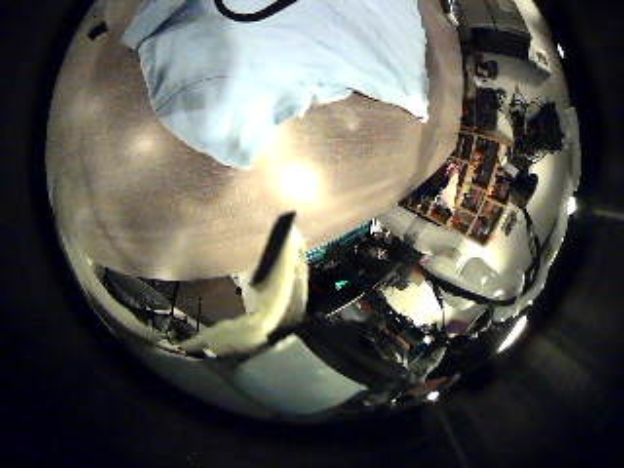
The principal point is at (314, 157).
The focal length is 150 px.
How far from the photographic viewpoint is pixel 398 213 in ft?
1.389

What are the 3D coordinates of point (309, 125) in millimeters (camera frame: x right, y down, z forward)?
(-6, -39, 175)

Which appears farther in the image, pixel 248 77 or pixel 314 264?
pixel 314 264

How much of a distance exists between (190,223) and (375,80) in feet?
1.033

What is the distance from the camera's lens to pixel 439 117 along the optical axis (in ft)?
1.218

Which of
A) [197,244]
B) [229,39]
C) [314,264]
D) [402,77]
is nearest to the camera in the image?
[229,39]

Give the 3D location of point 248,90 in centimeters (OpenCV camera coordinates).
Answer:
(-6.2, -6.4, 12.5)

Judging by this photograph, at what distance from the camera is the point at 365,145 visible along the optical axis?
230mm

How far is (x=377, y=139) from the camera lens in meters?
0.240

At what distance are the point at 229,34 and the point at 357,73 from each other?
0.523 feet

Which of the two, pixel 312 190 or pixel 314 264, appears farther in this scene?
pixel 314 264

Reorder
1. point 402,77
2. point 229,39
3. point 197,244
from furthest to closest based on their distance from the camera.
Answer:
point 402,77 → point 197,244 → point 229,39

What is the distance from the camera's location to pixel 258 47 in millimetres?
118

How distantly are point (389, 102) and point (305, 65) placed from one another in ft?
0.514

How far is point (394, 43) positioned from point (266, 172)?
307 millimetres

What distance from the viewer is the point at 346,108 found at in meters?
0.193

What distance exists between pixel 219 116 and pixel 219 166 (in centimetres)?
5.3

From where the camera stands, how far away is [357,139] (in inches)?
8.58

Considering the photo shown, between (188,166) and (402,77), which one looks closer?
(188,166)

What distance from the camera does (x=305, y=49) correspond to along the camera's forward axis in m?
0.140

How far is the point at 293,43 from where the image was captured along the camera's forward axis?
0.133 m

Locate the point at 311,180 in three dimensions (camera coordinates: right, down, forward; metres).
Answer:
(-0.005, 0.030, 0.198)

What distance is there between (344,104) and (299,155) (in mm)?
91
